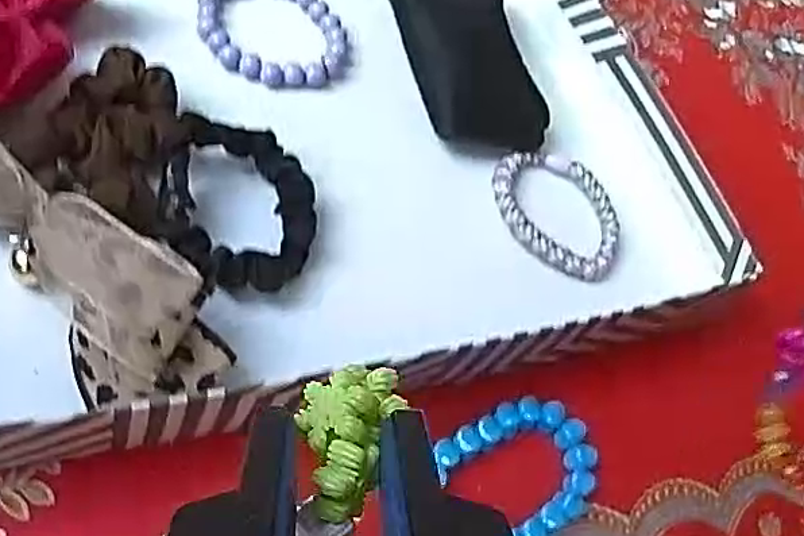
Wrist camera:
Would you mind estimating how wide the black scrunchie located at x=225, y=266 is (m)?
Measured across, the black scrunchie located at x=225, y=266 comes to 0.054 meters.
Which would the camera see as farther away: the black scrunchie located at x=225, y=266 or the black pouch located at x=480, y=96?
Seen from the camera, of the black scrunchie located at x=225, y=266 and the black pouch located at x=480, y=96 the further one is the black pouch.
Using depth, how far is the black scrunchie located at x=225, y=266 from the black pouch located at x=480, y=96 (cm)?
The distance of the black scrunchie located at x=225, y=266 from the black pouch located at x=480, y=96 is about 13.0 centimeters.
